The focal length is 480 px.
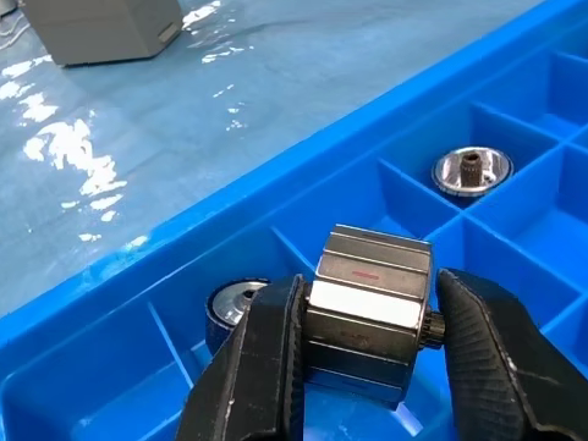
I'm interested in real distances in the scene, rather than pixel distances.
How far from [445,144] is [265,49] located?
0.802ft

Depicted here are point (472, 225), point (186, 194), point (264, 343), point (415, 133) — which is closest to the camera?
point (264, 343)

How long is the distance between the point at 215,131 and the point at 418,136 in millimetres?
170

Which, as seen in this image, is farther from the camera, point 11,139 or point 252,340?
point 11,139

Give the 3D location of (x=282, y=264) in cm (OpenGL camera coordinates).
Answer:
(-0.4, -1.7, -17.9)

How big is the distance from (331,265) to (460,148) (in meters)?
0.133

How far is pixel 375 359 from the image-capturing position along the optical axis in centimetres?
8.7

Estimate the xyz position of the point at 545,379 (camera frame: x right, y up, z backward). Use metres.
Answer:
(0.034, -0.021, -0.061)

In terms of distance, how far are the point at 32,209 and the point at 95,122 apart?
0.100m

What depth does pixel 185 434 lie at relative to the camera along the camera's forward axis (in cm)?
6.2

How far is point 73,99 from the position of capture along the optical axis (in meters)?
0.430

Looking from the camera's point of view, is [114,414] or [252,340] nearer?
[252,340]

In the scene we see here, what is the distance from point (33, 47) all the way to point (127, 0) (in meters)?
0.209

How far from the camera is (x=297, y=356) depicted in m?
0.075

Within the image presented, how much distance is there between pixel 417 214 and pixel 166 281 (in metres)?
0.096

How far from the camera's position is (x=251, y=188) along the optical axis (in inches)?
6.48

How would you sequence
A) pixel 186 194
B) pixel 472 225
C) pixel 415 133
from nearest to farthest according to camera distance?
pixel 472 225, pixel 415 133, pixel 186 194

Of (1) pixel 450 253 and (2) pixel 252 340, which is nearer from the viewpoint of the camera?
(2) pixel 252 340

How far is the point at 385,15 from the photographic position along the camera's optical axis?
0.394 metres

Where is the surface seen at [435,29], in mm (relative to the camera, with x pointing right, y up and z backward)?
(104, 140, -355)

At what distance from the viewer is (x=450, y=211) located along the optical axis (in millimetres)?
169

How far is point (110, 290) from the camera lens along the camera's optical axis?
15.3 centimetres

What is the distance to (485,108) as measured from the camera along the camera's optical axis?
0.198 metres
